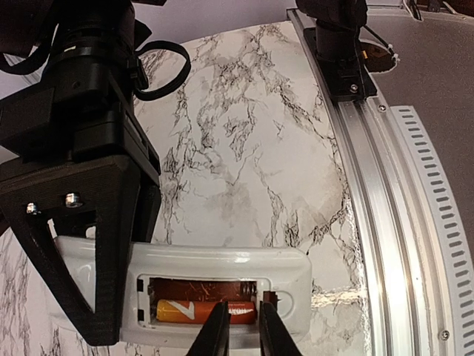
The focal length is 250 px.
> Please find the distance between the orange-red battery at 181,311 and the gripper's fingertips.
2.6 cm, roughly.
